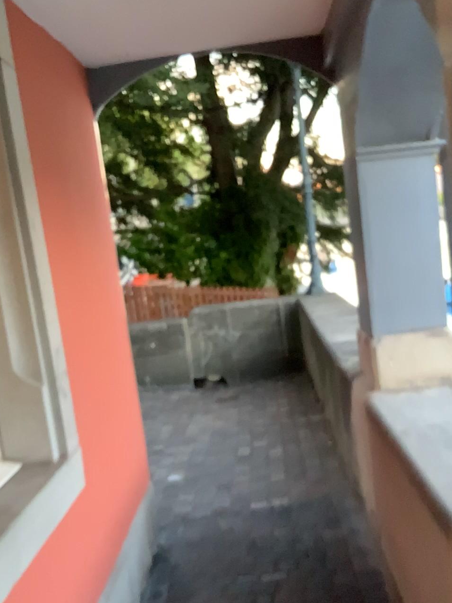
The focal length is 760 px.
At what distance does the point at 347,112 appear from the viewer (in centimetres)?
289

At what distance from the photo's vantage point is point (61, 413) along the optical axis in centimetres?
241

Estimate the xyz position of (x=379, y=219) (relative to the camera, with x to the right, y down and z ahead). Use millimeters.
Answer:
(603, -321, 3021)

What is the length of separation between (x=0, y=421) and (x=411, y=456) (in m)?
1.21

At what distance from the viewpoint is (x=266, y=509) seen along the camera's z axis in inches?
152

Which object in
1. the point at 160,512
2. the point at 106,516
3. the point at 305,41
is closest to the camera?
the point at 106,516

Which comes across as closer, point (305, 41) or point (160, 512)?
point (305, 41)

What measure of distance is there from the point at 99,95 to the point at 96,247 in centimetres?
79

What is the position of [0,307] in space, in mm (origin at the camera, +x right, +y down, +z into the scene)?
(-660, 19, 2241)

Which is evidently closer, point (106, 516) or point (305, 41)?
point (106, 516)

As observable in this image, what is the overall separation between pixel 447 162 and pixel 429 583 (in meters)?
1.11

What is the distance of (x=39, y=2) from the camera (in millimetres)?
2440

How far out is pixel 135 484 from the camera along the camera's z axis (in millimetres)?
3397

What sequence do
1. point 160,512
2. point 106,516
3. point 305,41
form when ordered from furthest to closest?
point 160,512, point 305,41, point 106,516

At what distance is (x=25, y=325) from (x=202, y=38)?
142cm

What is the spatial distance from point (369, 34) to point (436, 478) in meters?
1.37

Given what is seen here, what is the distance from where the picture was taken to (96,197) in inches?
116

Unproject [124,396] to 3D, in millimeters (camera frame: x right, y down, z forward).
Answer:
(-448, 419, 3353)

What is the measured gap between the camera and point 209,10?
2.70 meters

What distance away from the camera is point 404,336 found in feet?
10.1

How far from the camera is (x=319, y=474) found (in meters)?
4.35

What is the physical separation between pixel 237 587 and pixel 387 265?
1.42 m
